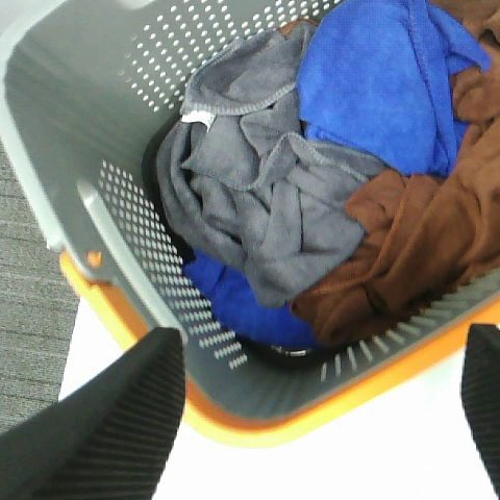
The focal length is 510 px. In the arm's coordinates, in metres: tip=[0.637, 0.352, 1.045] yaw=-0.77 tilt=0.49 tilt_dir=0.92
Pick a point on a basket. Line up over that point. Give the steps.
Basket: at (91, 73)
Spot straight below the gripper: (335, 314)
Offset right in the picture ≈ -0.153 m
Offset up in the picture ≈ 0.149 m
Picture right, in the arm's axes = (cos(yaw), sin(yaw)) = (cos(-0.77), sin(-0.77)) = (0.718, -0.696)
Picture up, in the arm's axes = (-sin(yaw), cos(yaw)) = (0.696, 0.718)
Move = offset right × picture right + offset up × picture up = -0.153 × (0.718, -0.696) + 0.149 × (0.696, 0.718) = (-0.006, 0.213) m
New position = tip + move = (0.637, 0.352) + (-0.006, 0.213) = (0.631, 0.565) m
Length of the move = √((-0.006)² + 0.213²) = 0.213 m
Lined up before the move (within 0.02 m)? 0.213 ≥ 0.02, so no
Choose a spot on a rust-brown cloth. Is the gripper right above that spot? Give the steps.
Rust-brown cloth: at (439, 231)
Spot straight below the gripper: (335, 314)
Offset right in the picture ≈ 0.073 m
Offset up in the picture ≈ 0.060 m
Picture right, in the arm's axes = (cos(yaw), sin(yaw)) = (cos(-0.77), sin(-0.77)) = (0.718, -0.696)
Picture up, in the arm's axes = (-sin(yaw), cos(yaw)) = (0.696, 0.718)
Move = offset right × picture right + offset up × picture up = 0.073 × (0.718, -0.696) + 0.060 × (0.696, 0.718) = (0.094, -0.008) m
New position = tip + move = (0.637, 0.352) + (0.094, -0.008) = (0.731, 0.344) m
Length of the move = √(0.094² + (-0.008)²) = 0.094 m
Lined up (within 0.02 m)? 0.094 ≥ 0.02, so no
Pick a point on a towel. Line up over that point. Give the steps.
Towel: at (380, 61)
Spot straight below the gripper: (335, 314)
Offset right in the picture ≈ 0.032 m
Offset up in the picture ≈ 0.188 m
Picture right, in the arm's axes = (cos(yaw), sin(yaw)) = (cos(-0.77), sin(-0.77)) = (0.718, -0.696)
Picture up, in the arm's axes = (-sin(yaw), cos(yaw)) = (0.696, 0.718)
Move = offset right × picture right + offset up × picture up = 0.032 × (0.718, -0.696) + 0.188 × (0.696, 0.718) = (0.154, 0.113) m
New position = tip + move = (0.637, 0.352) + (0.154, 0.113) = (0.791, 0.465) m
Length of the move = √(0.154² + 0.113²) = 0.191 m
Lined up before the move (within 0.02 m)? 0.191 ≥ 0.02, so no
